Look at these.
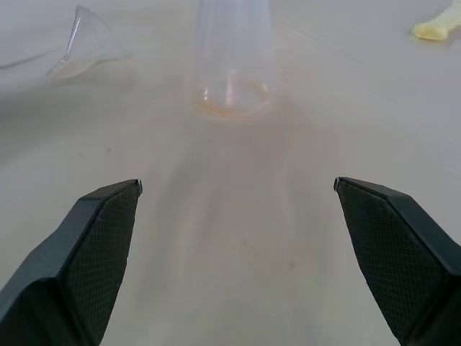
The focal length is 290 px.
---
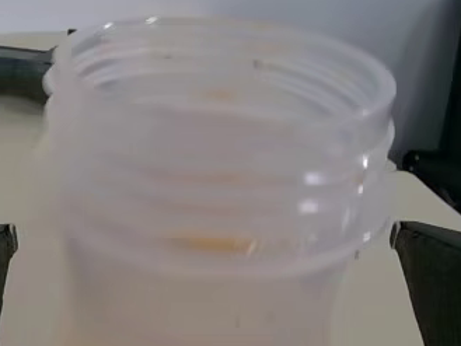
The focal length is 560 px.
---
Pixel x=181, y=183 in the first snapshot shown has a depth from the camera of 20 centimetres.
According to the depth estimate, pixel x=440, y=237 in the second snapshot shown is 9 centimetres from the camera.
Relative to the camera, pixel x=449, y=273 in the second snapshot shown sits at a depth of 9 centimetres.
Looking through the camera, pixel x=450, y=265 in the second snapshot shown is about 9 centimetres away.
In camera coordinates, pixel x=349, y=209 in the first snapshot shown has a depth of 9 centimetres.
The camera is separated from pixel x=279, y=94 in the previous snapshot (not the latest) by 29 centimetres.
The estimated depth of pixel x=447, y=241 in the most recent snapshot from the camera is 9 centimetres.
